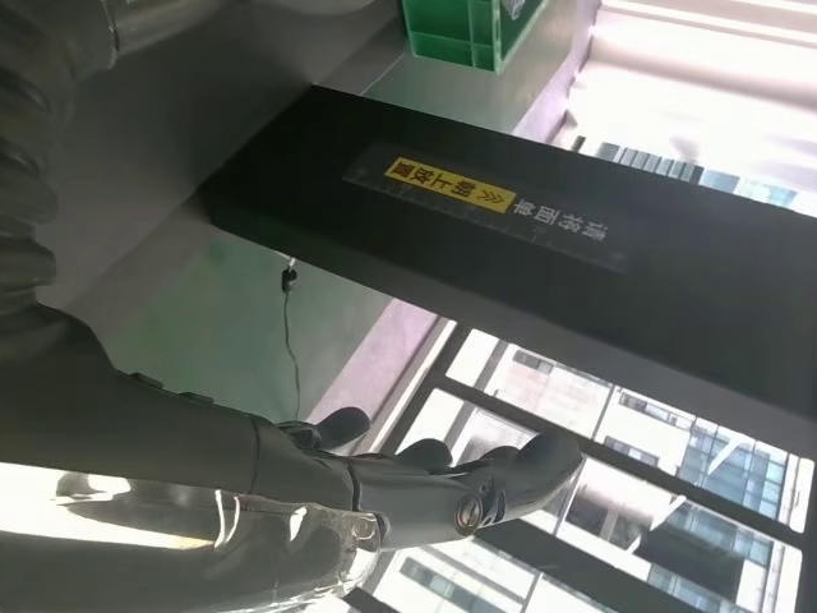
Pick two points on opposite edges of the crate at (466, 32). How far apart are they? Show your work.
True span ≈ 11.5 cm
Edge pixels: (409, 36), (525, 36)
Span in the image = 525 - 409 = 116 px
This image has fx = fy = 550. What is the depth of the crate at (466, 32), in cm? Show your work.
Depth = focal length × true span / span in the image = 550 × 11.5 / 116 = 54.5 cm
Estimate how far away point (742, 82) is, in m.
2.492
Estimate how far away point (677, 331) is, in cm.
25.6
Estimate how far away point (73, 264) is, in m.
0.296
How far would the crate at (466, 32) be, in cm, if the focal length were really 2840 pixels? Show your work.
Depth = focal length × true span / span in the image = 2840 × 11.5 / 116 = 281.6 cm
